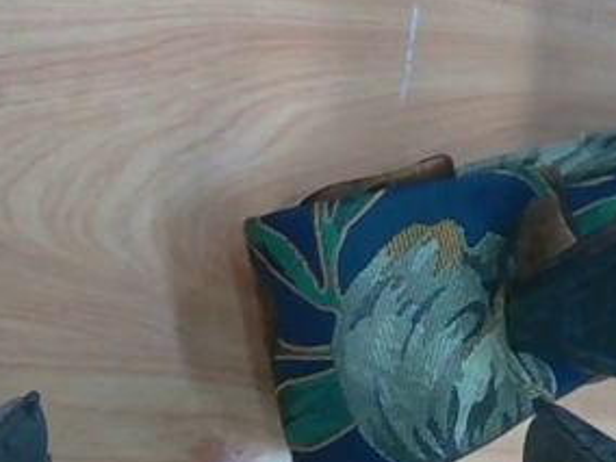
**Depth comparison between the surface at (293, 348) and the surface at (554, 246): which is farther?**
The surface at (554, 246)

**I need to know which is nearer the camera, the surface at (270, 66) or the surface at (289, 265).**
The surface at (289, 265)

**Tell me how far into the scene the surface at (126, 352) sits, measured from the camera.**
19.2 cm

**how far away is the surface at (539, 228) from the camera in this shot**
18.6 cm

